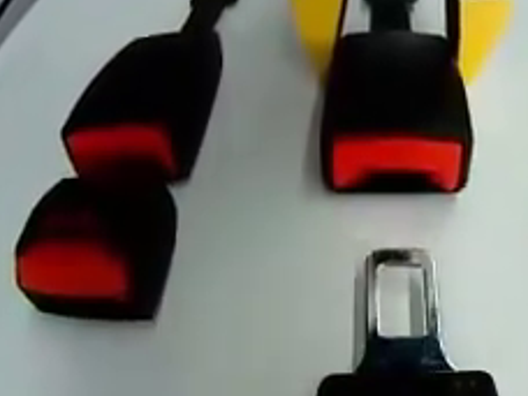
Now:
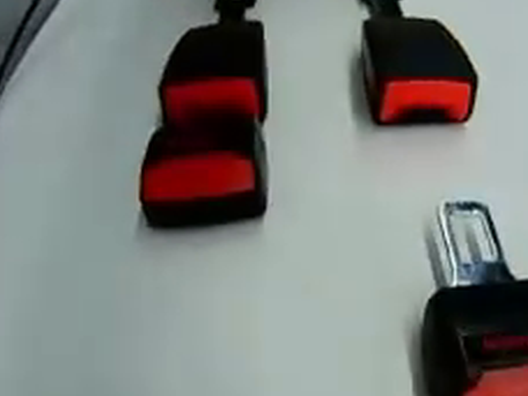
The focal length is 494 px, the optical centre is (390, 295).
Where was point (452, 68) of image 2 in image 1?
[441, 123]
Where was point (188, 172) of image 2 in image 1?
[58, 259]
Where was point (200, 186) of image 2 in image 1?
[67, 279]
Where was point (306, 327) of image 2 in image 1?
out of view
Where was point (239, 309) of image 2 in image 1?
out of view
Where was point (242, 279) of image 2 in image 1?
out of view
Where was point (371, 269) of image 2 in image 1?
out of view
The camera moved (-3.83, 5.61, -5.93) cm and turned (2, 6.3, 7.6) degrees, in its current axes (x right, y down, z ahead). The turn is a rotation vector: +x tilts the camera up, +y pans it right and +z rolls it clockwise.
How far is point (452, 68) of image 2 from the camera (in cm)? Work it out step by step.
Match in image 1: (441, 123)
Lens distortion: too large to triangulate
Depth by eye ≈ 21.7 cm
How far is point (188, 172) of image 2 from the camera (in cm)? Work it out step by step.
Match in image 1: (58, 259)
Lens distortion: too large to triangulate
Depth by eye ≈ 17.6 cm
